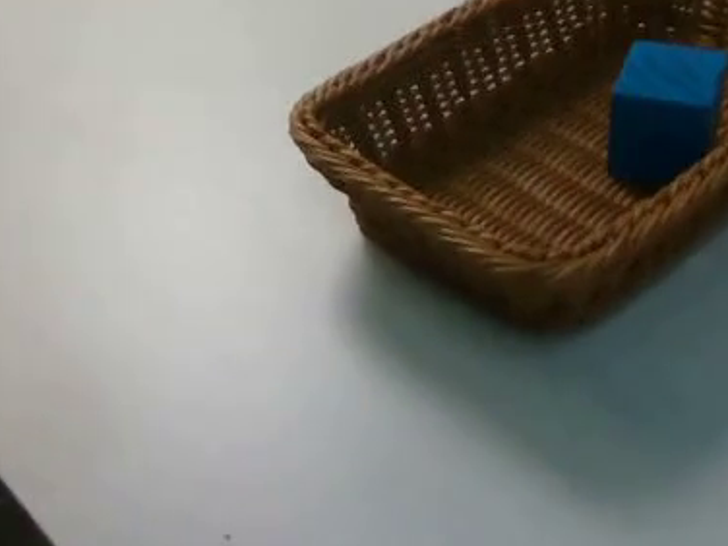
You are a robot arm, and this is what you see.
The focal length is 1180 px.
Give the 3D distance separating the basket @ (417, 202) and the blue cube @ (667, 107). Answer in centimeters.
About 14.4 cm.

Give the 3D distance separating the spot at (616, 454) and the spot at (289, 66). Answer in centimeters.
About 35.9 cm.

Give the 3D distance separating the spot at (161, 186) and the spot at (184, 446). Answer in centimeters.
About 19.2 cm.

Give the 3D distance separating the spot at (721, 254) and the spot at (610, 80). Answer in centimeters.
About 15.5 cm.

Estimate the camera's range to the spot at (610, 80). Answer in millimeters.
About 694 mm.

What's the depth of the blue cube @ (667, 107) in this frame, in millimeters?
About 581 mm.

